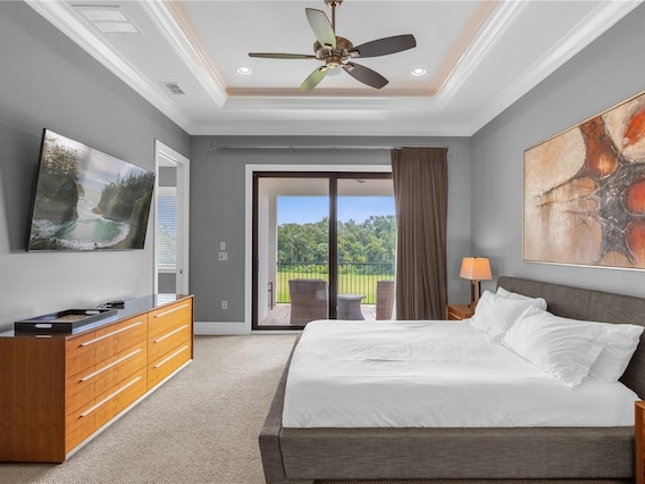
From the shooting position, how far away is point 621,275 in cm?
248

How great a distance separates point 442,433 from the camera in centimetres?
193

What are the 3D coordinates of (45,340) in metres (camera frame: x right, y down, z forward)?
(-1.58, 0.56, 2.26)

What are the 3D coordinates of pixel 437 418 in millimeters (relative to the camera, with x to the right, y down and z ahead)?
(591, 904, 1972)

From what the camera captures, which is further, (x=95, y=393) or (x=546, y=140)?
(x=546, y=140)

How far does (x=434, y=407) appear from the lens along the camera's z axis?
1.98 metres

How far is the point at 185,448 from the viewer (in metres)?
2.50

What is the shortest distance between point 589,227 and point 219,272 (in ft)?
14.3

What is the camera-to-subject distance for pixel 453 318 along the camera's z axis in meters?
4.50

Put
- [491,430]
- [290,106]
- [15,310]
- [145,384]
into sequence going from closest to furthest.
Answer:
[491,430] < [15,310] < [145,384] < [290,106]

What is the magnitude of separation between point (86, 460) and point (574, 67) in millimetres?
4365

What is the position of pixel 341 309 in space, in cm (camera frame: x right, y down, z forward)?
(27, 97, 557)

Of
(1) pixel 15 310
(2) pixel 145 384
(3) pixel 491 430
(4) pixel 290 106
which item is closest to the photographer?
(3) pixel 491 430

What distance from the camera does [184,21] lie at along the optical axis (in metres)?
3.17

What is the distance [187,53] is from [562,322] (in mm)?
3624

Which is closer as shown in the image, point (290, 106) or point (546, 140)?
point (546, 140)

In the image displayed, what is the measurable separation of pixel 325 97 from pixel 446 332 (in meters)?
3.01

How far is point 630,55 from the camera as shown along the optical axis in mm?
2425

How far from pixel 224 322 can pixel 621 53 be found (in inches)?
199

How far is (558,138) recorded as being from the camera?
3.16 m

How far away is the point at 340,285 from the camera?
558cm

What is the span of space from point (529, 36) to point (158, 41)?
2.95 meters

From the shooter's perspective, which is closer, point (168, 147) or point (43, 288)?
point (43, 288)
